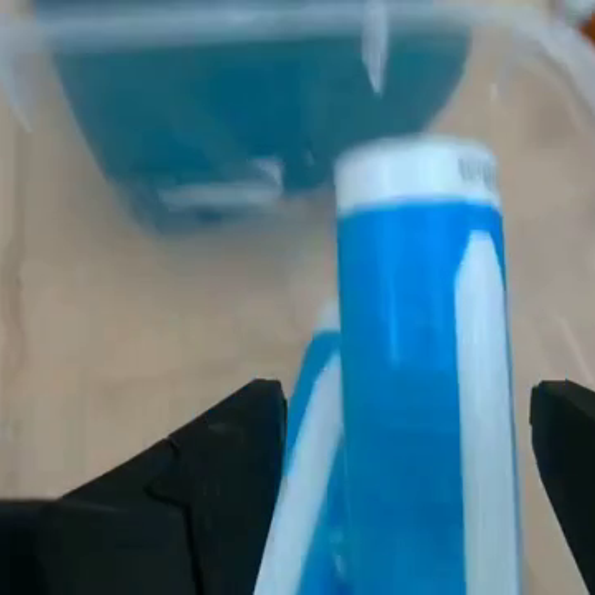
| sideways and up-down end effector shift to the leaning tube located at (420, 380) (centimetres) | right 0.3 and up 0.3 |
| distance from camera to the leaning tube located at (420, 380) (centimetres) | 10.7 |
